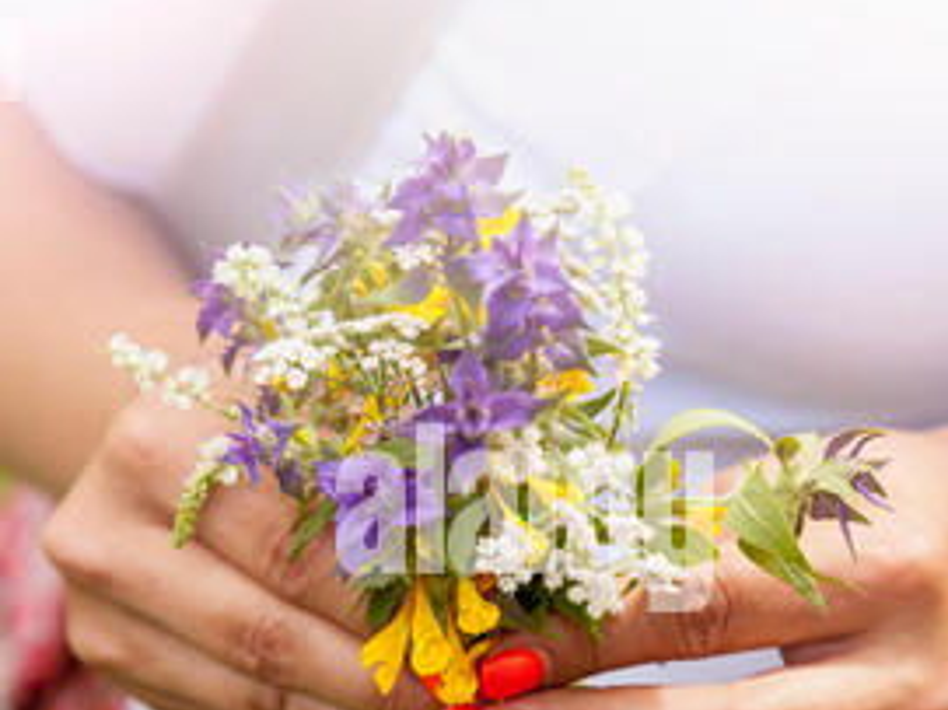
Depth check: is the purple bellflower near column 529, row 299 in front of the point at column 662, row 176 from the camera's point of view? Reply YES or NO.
YES
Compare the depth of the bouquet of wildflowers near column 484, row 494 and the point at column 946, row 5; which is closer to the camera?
The bouquet of wildflowers near column 484, row 494
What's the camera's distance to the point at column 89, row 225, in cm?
Approximately 56.1 cm
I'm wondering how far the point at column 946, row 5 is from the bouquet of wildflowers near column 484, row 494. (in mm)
Approximately 165 mm
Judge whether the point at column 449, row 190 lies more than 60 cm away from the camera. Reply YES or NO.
NO
